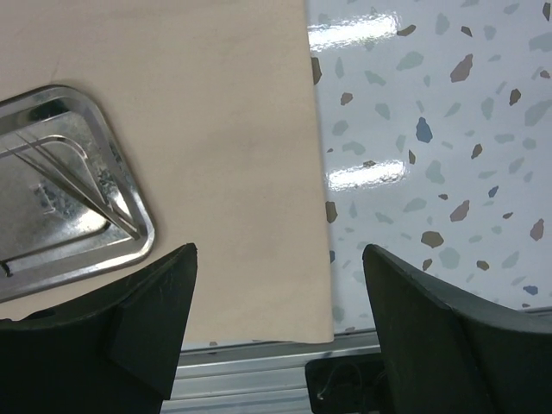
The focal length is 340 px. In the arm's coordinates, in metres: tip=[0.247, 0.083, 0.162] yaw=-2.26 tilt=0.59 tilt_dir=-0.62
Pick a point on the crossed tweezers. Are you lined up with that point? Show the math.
Crossed tweezers: pixel (70, 185)
Spot straight below the gripper: (289, 183)
Offset right in the image ≈ -0.194 m
Offset up in the image ≈ -0.002 m
Image right, in the arm's axes = (cos(yaw), sin(yaw)) = (cos(-2.26), sin(-2.26)) = (-0.636, -0.772)
Image up, in the arm's axes = (-sin(yaw), cos(yaw)) = (0.772, -0.636)
Move = offset right × image right + offset up × image up = -0.194 × (-0.636, -0.772) + (-0.002) × (0.772, -0.636) = (0.122, 0.151) m
Target = tip + move = (0.247, 0.083) + (0.122, 0.151) = (0.369, 0.234) m
Distance to move = √(0.122² + 0.151²) = 0.194 m
Lined up (within 0.02 m)? 0.194 ≥ 0.02, so no
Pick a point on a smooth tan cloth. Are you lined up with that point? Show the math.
Smooth tan cloth: pixel (200, 84)
Spot straight below the gripper: (289, 183)
Offset right in the image ≈ -0.072 m
Offset up in the image ≈ 0.081 m
Image right, in the arm's axes = (cos(yaw), sin(yaw)) = (cos(-2.26), sin(-2.26)) = (-0.636, -0.772)
Image up, in the arm's axes = (-sin(yaw), cos(yaw)) = (0.772, -0.636)
Move = offset right × image right + offset up × image up = -0.072 × (-0.636, -0.772) + 0.081 × (0.772, -0.636) = (0.108, 0.004) m
Target = tip + move = (0.247, 0.083) + (0.108, 0.004) = (0.355, 0.087) m
Distance to move = √(0.108² + 0.004²) = 0.108 m
Lined up (within 0.02 m)? 0.108 ≥ 0.02, so no
